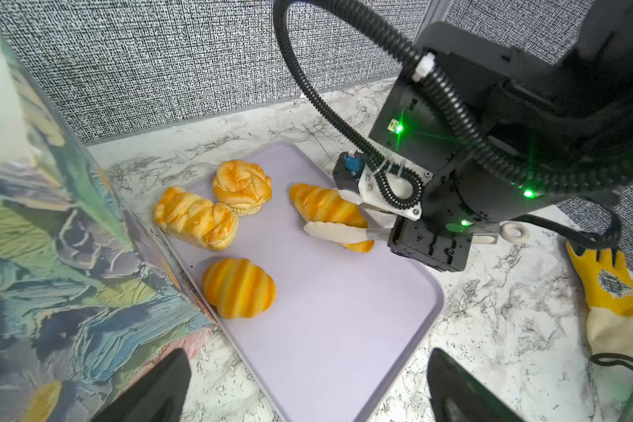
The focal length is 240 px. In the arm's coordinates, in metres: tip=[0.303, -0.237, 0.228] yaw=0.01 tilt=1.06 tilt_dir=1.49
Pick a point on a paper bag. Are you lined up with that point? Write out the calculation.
Paper bag: pixel (41, 264)
Spot straight below the gripper: (274, 385)
Gap right in the picture ≈ -0.110 m
Gap up in the picture ≈ 0.034 m
Picture right, in the arm's axes = (cos(yaw), sin(yaw)) = (cos(0.01), sin(0.01)) = (1.000, 0.010)
Picture up, in the arm's axes = (-sin(yaw), cos(yaw)) = (-0.010, 1.000)
Move = gap right × picture right + gap up × picture up = -0.110 × (1.000, 0.010) + 0.034 × (-0.010, 1.000) = (-0.110, 0.033) m
Goal = tip + move = (0.303, -0.237) + (-0.110, 0.033) = (0.193, -0.204) m
Distance to move = √((-0.110)² + 0.033²) = 0.115 m
Lined up (within 0.02 m)? 0.115 ≥ 0.02, so no
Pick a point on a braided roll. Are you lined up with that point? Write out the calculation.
Braided roll: pixel (194, 219)
Spot straight below the gripper: (274, 385)
Gap right in the picture ≈ -0.115 m
Gap up in the picture ≈ 0.170 m
Picture right, in the arm's axes = (cos(yaw), sin(yaw)) = (cos(0.01), sin(0.01)) = (1.000, 0.010)
Picture up, in the arm's axes = (-sin(yaw), cos(yaw)) = (-0.010, 1.000)
Move = gap right × picture right + gap up × picture up = -0.115 × (1.000, 0.010) + 0.170 × (-0.010, 1.000) = (-0.117, 0.169) m
Goal = tip + move = (0.303, -0.237) + (-0.117, 0.169) = (0.186, -0.068) m
Distance to move = √((-0.117)² + 0.169²) = 0.206 m
Lined up (within 0.02 m)? 0.206 ≥ 0.02, so no
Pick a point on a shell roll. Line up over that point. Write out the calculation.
Shell roll: pixel (236, 288)
Spot straight below the gripper: (274, 385)
Gap right in the picture ≈ -0.050 m
Gap up in the picture ≈ 0.088 m
Picture right, in the arm's axes = (cos(yaw), sin(yaw)) = (cos(0.01), sin(0.01)) = (1.000, 0.010)
Picture up, in the arm's axes = (-sin(yaw), cos(yaw)) = (-0.010, 1.000)
Move = gap right × picture right + gap up × picture up = -0.050 × (1.000, 0.010) + 0.088 × (-0.010, 1.000) = (-0.051, 0.087) m
Goal = tip + move = (0.303, -0.237) + (-0.051, 0.087) = (0.252, -0.150) m
Distance to move = √((-0.051)² + 0.087²) = 0.101 m
Already lined up (within 0.02 m)? 0.101 ≥ 0.02, so no
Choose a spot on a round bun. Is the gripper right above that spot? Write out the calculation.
Round bun: pixel (243, 187)
Spot straight below the gripper: (274, 385)
Gap right in the picture ≈ -0.061 m
Gap up in the picture ≈ 0.231 m
Picture right, in the arm's axes = (cos(yaw), sin(yaw)) = (cos(0.01), sin(0.01)) = (1.000, 0.010)
Picture up, in the arm's axes = (-sin(yaw), cos(yaw)) = (-0.010, 1.000)
Move = gap right × picture right + gap up × picture up = -0.061 × (1.000, 0.010) + 0.231 × (-0.010, 1.000) = (-0.063, 0.230) m
Goal = tip + move = (0.303, -0.237) + (-0.063, 0.230) = (0.240, -0.007) m
Distance to move = √((-0.063)² + 0.230²) = 0.238 m
Lined up (within 0.02 m)? 0.238 ≥ 0.02, so no
